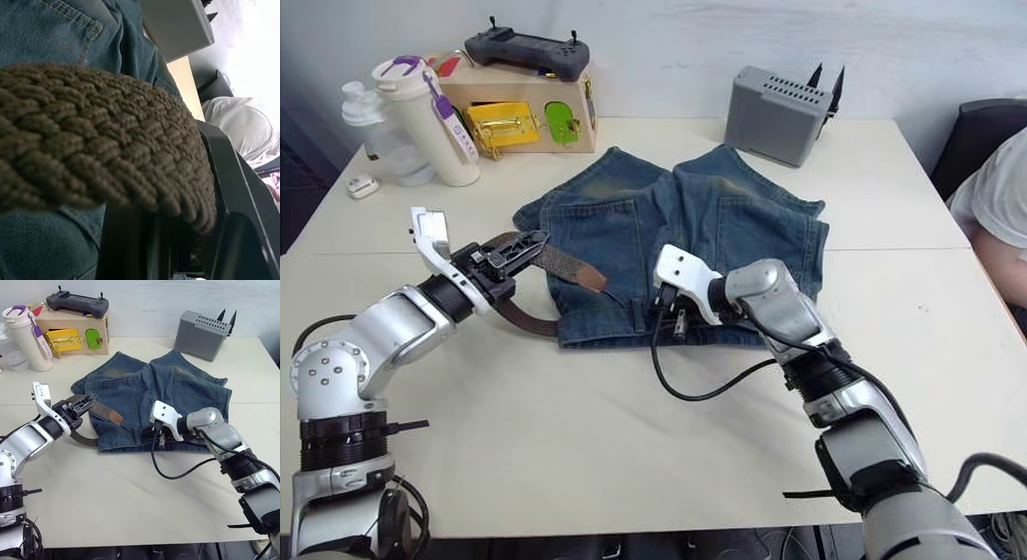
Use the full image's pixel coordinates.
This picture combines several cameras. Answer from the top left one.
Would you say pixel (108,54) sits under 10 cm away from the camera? no
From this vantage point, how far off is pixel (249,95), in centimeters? 118.4 cm
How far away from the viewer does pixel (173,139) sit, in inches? 2.4 in
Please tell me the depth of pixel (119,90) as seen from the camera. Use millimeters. 61 mm
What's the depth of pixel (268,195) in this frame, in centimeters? 6.3 cm
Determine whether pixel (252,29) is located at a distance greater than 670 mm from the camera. yes
